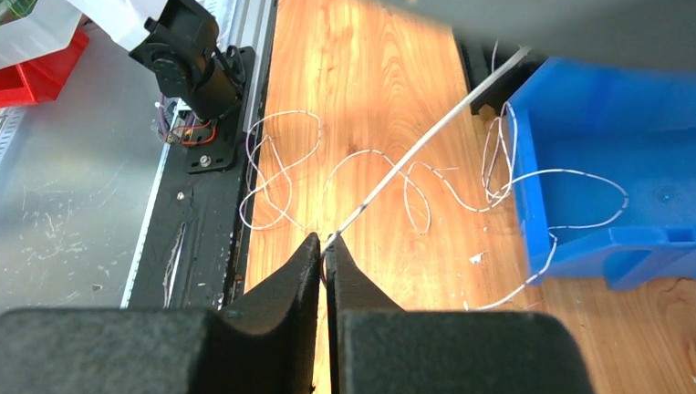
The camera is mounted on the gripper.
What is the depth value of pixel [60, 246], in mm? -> 498 millimeters
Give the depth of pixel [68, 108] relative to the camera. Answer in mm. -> 634 millimeters
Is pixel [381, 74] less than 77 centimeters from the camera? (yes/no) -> yes
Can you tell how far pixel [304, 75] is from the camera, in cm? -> 51 centimeters
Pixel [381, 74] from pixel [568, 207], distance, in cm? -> 25 centimeters
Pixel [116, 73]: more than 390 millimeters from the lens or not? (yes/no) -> yes
